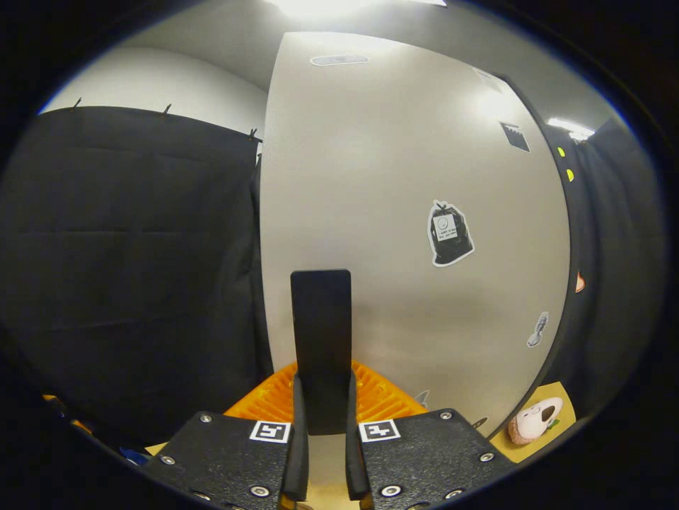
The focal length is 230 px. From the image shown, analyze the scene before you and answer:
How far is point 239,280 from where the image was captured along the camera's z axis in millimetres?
866

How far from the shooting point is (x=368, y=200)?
168mm

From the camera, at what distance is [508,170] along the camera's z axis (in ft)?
0.455

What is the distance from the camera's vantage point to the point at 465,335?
150 mm

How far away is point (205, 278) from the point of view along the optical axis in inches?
29.74

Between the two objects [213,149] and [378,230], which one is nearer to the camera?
[378,230]

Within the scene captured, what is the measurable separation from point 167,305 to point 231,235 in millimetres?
426

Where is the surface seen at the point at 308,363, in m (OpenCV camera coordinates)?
(-0.017, 0.069, 0.115)

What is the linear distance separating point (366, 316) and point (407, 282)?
0.043 m

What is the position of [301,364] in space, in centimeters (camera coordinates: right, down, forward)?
(-2.1, 7.1, 11.4)

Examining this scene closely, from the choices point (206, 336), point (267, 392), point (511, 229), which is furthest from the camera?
point (206, 336)

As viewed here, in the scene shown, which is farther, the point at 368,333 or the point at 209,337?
the point at 209,337

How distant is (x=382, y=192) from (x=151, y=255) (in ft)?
2.605

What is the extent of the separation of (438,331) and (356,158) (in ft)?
0.553

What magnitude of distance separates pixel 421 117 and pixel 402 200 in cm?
9.7

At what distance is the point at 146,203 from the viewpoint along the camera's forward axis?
0.563 m

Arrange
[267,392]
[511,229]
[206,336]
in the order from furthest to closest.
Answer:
[206,336], [511,229], [267,392]

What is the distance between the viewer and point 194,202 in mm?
737

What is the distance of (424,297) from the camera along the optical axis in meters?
0.155

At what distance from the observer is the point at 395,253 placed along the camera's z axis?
0.162 metres

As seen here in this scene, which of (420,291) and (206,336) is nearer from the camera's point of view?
(420,291)

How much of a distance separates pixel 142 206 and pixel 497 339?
947 mm

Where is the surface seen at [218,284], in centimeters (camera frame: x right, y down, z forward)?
(-47.4, 13.0, 79.8)
